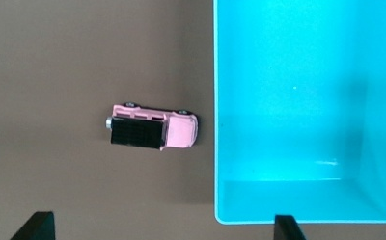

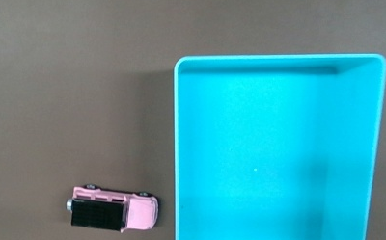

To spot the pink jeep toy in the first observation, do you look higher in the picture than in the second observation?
yes
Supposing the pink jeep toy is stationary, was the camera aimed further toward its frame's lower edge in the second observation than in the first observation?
no
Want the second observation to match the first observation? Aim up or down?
down
